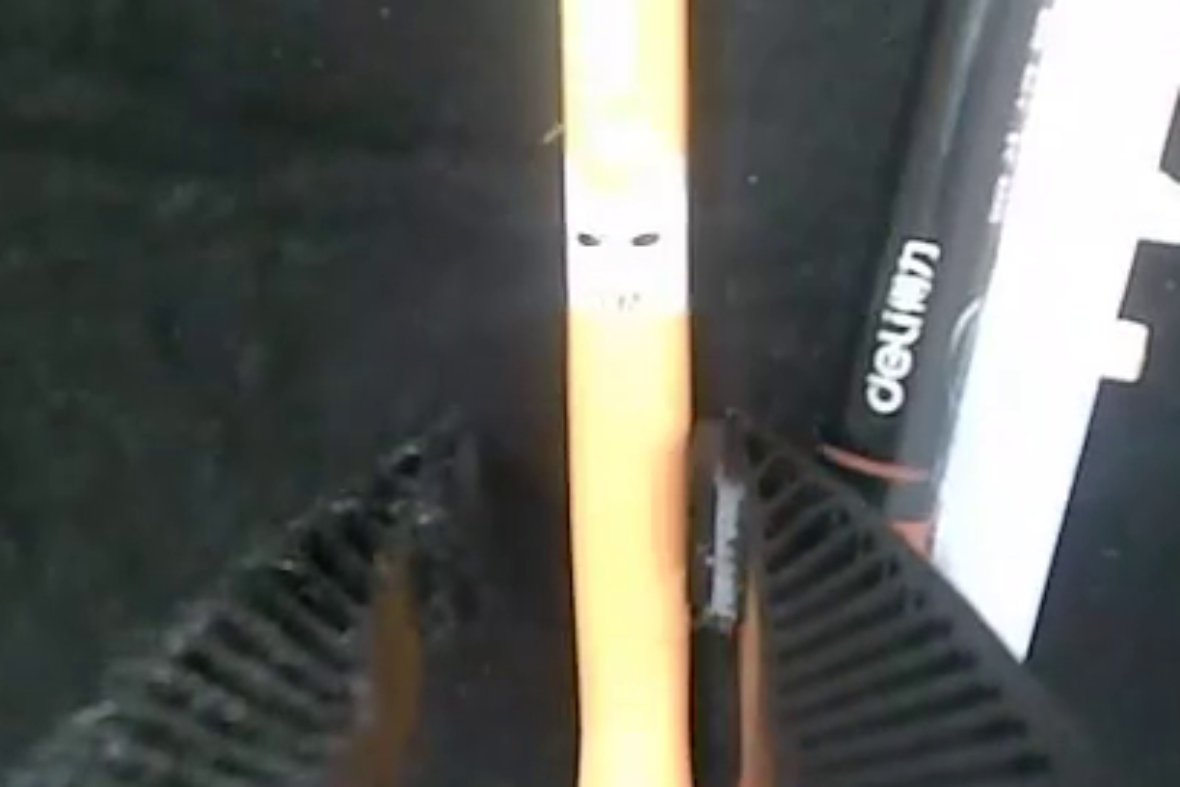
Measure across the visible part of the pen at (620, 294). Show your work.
True size ≈ 1.2 cm
Edge pixels: (567, 295), (688, 294)
Size in the image = √((688 - 567)² + (295 - 294)²) = 121 px
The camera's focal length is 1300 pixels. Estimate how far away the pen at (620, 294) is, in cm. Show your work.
Depth = focal length · true size / size in the image = 1300 · 1.2 / 121 = 12.9 cm
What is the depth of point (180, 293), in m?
0.131
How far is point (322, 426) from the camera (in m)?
0.134
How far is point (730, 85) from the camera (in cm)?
12.5
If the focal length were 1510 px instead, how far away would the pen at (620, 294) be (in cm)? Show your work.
Depth = focal length · true size / size in the image = 1510 · 1.2 / 121 = 15.0 cm
